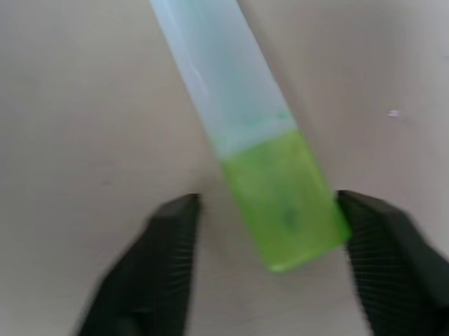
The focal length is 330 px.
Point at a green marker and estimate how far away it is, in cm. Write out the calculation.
Pixel: (247, 117)
Endpoints: (204, 128), (280, 91)
Span in the image = sqrt((280 - 204)**2 + (128 - 91)**2) = 85 px
Physical span ~ 2.6 cm
Distance from the camera = focal length * physical span / span in the image = 330 * 2.6 / 85 = 10.1 cm
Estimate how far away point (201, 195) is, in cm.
10.7
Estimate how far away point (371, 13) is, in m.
0.120
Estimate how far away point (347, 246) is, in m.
0.094
